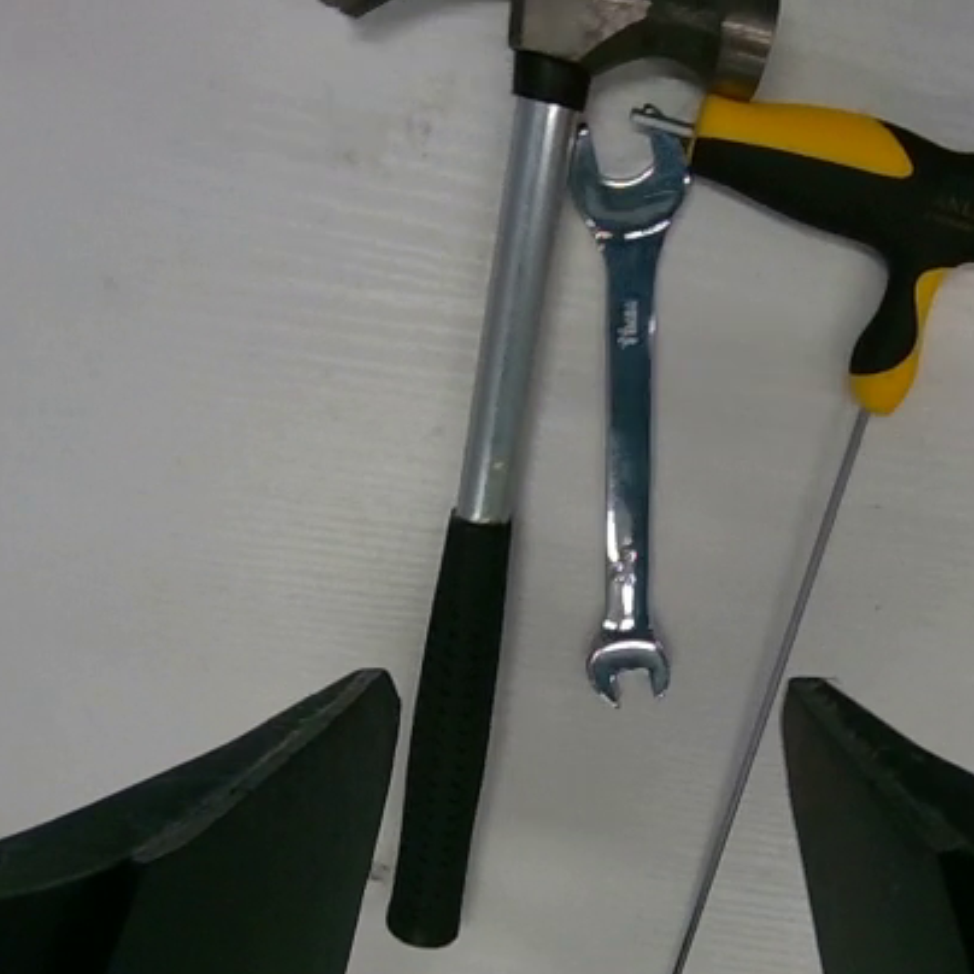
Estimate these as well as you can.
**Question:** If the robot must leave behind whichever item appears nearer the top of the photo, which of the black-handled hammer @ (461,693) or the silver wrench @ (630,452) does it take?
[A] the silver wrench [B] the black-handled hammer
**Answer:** [B]

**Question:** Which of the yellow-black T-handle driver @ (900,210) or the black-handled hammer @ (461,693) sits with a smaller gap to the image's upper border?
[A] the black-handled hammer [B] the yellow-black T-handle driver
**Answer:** [B]

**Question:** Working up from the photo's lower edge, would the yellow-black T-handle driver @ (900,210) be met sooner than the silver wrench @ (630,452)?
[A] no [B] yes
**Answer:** [A]

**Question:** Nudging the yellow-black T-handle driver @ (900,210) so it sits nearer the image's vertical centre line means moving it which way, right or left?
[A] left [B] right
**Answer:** [A]

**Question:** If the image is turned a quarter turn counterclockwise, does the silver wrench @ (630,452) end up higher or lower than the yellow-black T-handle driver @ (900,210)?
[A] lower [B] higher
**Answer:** [A]

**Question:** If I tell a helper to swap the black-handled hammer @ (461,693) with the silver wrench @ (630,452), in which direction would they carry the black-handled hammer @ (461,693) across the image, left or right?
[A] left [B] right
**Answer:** [B]

